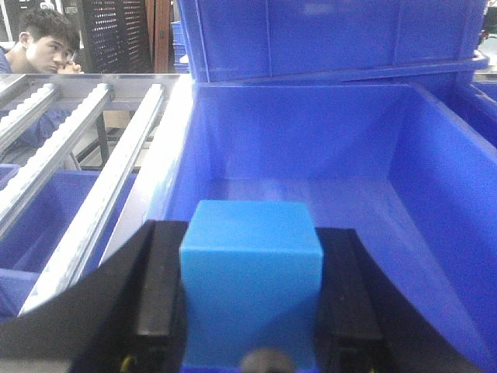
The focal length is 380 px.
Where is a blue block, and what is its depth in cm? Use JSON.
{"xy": [250, 280], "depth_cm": 9.0}
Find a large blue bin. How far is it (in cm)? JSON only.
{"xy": [435, 195], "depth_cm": 50.0}
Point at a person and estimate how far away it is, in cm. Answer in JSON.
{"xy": [43, 47], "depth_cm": 138.5}
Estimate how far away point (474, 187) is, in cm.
41.7
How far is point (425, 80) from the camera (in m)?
0.610
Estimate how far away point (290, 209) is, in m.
0.109
